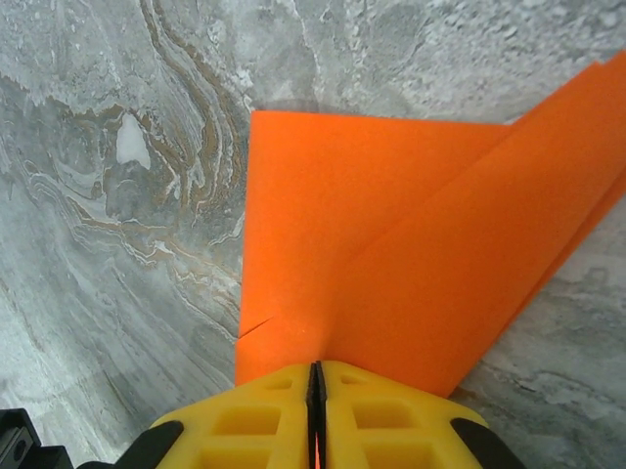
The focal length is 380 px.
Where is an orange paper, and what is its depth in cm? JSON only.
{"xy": [403, 238], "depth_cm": 7.6}
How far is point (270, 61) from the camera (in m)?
0.090
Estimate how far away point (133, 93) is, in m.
0.125
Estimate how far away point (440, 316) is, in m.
0.075
